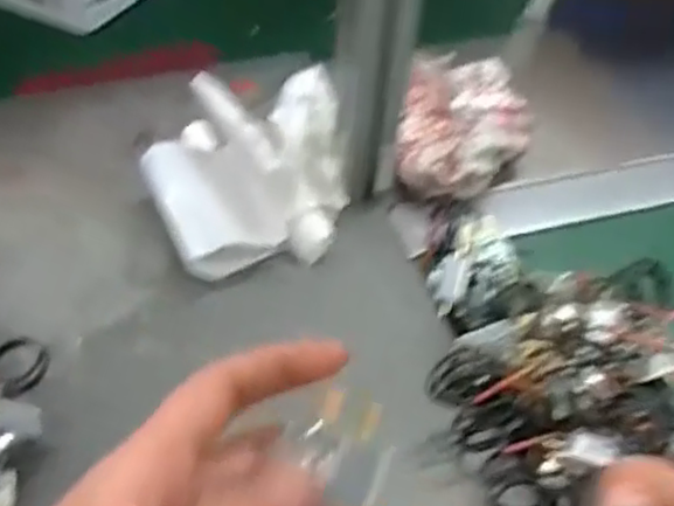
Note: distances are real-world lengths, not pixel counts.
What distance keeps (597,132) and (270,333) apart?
560mm

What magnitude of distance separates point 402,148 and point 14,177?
32.5 centimetres

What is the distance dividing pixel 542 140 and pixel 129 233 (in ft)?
1.845

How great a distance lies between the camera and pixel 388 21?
20.77 inches

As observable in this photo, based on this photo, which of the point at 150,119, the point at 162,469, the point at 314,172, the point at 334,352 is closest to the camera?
the point at 162,469

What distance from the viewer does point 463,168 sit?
63.3cm

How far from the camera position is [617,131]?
3.064 ft

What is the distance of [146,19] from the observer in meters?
2.184

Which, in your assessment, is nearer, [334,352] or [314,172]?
[334,352]

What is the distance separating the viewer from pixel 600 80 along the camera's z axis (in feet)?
3.056

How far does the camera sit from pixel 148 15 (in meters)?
2.192

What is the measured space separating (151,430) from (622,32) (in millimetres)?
831

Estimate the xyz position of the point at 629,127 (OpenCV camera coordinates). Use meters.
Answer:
(0.333, -0.141, 0.924)

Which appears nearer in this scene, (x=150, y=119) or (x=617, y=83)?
(x=150, y=119)

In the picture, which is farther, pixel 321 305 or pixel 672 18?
pixel 672 18

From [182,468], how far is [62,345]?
33.5 centimetres

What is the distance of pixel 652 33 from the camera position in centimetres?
88.6

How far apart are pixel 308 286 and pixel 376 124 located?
12.7 cm

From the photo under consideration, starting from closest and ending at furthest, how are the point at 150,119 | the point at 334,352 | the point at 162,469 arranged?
the point at 162,469 → the point at 334,352 → the point at 150,119

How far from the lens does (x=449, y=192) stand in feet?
2.056

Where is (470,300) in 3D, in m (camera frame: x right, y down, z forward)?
(0.089, 0.032, 0.535)

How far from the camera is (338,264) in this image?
1.902 ft

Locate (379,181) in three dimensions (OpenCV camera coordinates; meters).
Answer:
(0.032, -0.054, 0.624)
